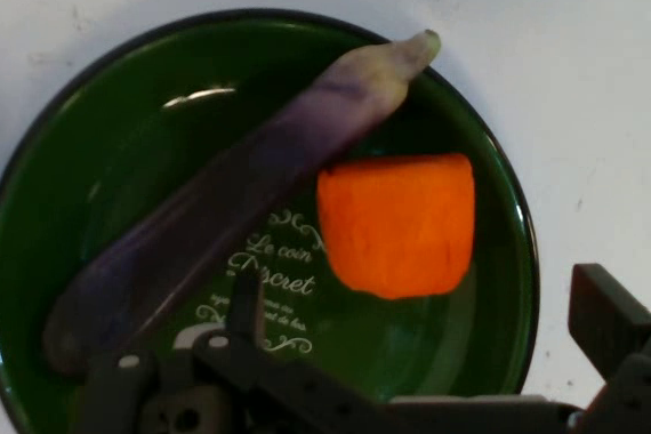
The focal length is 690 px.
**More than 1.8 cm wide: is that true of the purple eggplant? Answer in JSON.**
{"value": true}

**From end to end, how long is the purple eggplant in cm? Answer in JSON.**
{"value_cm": 19.2}

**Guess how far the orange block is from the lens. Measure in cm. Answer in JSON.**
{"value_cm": 25.0}

